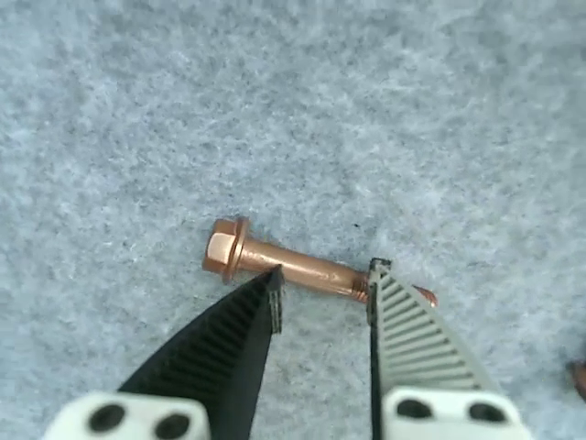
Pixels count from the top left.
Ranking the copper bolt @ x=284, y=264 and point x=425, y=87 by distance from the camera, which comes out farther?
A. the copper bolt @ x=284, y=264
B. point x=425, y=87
A.
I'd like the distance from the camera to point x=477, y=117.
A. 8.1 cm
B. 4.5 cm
A.
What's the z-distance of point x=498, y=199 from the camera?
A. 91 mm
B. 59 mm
A.
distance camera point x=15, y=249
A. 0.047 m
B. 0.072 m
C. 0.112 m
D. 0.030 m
C.
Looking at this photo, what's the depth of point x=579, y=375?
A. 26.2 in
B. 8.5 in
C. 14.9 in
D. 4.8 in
D.
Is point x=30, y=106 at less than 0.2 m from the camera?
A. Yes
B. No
A.
